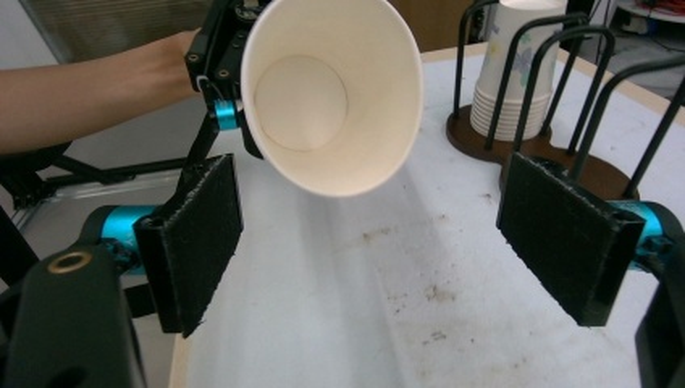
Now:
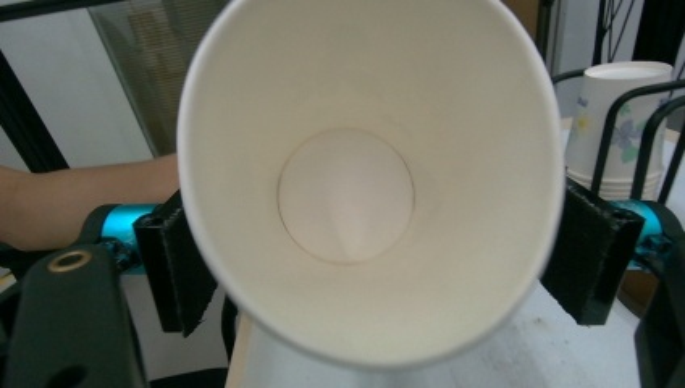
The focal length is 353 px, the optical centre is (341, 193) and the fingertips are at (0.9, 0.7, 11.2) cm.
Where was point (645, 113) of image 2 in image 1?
[539, 43]
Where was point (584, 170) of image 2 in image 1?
[491, 91]
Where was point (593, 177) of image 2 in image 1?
[497, 97]
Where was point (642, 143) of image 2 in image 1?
[531, 69]
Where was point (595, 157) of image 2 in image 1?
[500, 80]
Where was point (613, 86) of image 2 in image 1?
[518, 16]
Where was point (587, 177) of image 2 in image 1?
[492, 97]
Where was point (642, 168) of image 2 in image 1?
[529, 92]
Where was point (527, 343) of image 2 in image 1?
[432, 233]
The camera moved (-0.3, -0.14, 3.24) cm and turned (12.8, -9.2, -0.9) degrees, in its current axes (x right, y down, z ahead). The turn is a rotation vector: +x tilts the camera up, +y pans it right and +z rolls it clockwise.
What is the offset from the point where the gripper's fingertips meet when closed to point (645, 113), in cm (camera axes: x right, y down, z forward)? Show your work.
Match in image 1: (539, 43)
Lens distortion: small
With the camera's turn undone = (539, 43) rotated by (-12.8, 9.2, 0.9) degrees = (606, 122)
Disparity in x = 606 - 645 = -39 px
Pixels from centre = 606 - 341 = 265 px
Depth = (focal length * move right - pixels from centre * move ahead) / disparity = (353 * (-0.3) - 265 * 3.24) / (-39) = (-105.9 - 858.6) / (-39) = -964.5 / (-39) = 24.7 cm
Right of the camera ≈ 21.5 cm
Down from the camera ≈ -5.6 cm
Offset = (right, down, depth) - fingertips = (21.5, -5.6, 24.7) - (0.9, 0.7, 11.2) = (20.6, -6.3, 13.5) cm
Would the fingertips close on that exact spot? no
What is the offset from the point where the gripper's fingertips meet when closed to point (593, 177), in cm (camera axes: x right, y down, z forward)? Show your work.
Match in image 1: (497, 97)
Lens distortion: small, but the point shifts too little to triangulate reliably
Depth by eye ≈ 27.0 cm
Right of the camera ≈ 19.5 cm
Down from the camera ≈ -1.3 cm
Offset = (right, down, depth) - fingertips = (19.5, -1.3, 27.0) - (0.9, 0.7, 11.2) = (18.6, -2.0, 15.8) cm
Would the fingertips close on that exact spot? no
